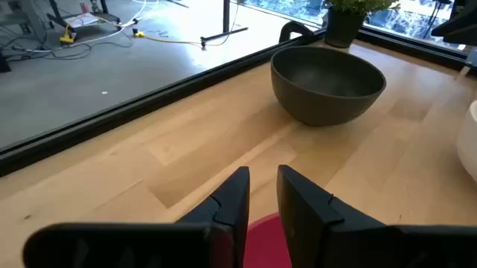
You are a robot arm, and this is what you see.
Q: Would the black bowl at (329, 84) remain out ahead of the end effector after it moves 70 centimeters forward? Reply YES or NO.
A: NO
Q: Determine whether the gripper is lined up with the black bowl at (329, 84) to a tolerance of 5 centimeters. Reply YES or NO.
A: NO
